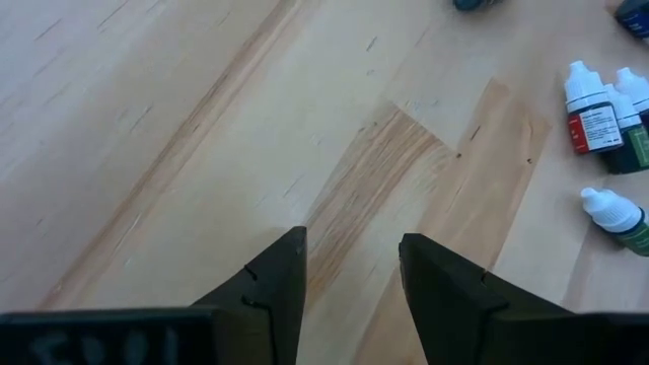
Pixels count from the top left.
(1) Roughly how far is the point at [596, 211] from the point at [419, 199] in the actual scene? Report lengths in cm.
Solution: 9.4
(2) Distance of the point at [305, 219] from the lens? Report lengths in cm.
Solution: 12.7
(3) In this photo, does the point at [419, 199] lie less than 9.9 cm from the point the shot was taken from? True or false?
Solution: false
